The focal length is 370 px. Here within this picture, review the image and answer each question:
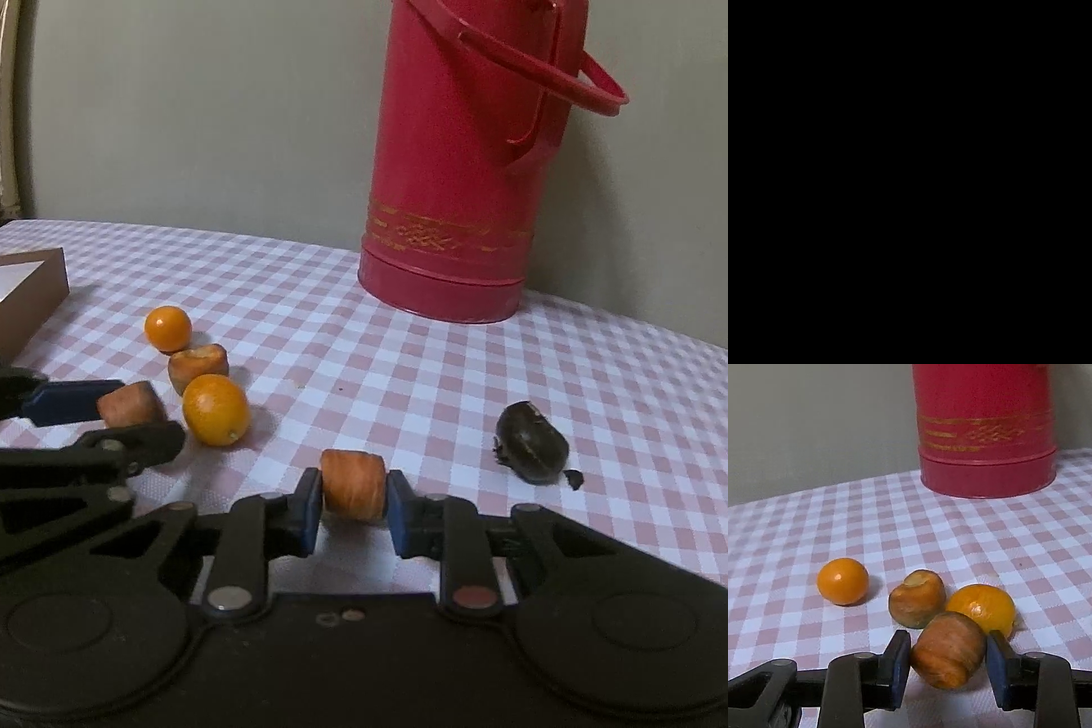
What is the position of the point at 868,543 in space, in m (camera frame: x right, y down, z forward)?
(-0.034, -0.002, 0.311)

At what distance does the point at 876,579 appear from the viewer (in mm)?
264

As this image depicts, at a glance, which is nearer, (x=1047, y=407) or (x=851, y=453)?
(x=1047, y=407)

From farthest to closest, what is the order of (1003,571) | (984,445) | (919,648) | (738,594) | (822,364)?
(822,364) > (984,445) > (738,594) > (1003,571) > (919,648)

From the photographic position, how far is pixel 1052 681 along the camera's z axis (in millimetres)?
84

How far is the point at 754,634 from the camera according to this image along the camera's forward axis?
22.6 centimetres

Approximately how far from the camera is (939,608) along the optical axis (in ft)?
0.687

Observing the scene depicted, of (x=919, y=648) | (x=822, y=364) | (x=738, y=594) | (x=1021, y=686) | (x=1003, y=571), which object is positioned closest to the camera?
(x=1021, y=686)

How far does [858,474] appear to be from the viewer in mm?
491

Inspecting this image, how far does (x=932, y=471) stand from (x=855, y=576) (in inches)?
7.30

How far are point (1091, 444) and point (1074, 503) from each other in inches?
9.17

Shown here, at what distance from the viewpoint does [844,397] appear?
441 mm

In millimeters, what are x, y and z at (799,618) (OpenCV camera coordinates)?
(-73, 47, 235)

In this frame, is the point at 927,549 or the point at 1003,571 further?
the point at 927,549

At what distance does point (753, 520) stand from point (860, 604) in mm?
219

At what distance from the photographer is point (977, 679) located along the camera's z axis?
173mm

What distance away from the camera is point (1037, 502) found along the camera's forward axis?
1.107ft

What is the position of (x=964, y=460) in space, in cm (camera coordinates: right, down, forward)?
(5.1, -8.2, 34.9)

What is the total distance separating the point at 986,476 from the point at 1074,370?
0.254 metres

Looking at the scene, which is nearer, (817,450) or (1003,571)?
(1003,571)

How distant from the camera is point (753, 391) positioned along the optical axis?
0.422 meters

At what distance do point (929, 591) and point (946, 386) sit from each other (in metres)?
0.210
